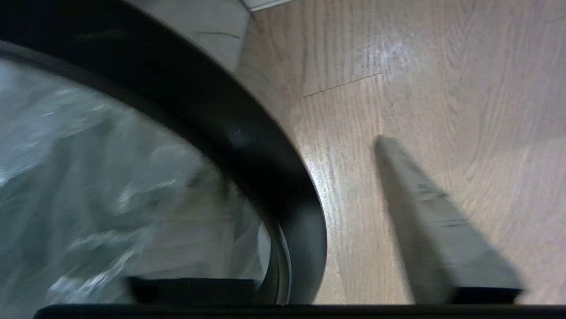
<question>What's the distance to point (x=512, y=209) from the camera position (inches)?</question>
<answer>24.6 in</answer>
<question>Which one is more in the foreground, point (x=508, y=227) or point (x=483, y=109)?</question>
<answer>point (x=483, y=109)</answer>
<question>Estimate the real-world distance between point (x=500, y=34) and point (x=512, y=209). Measure in inches.</question>
<answer>15.8 in</answer>
<question>Quick one: depth of point (x=329, y=106) (inches)?</question>
<answer>17.1 in</answer>
